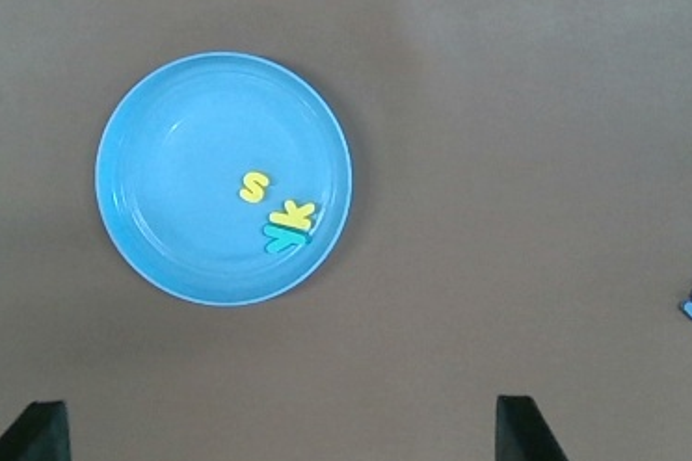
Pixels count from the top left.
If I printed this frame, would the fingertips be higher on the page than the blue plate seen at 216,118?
no
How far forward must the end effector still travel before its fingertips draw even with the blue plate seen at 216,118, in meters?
0.411 meters
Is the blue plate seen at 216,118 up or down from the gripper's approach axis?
up
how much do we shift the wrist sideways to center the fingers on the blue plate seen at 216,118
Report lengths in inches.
left by 3.2 inches
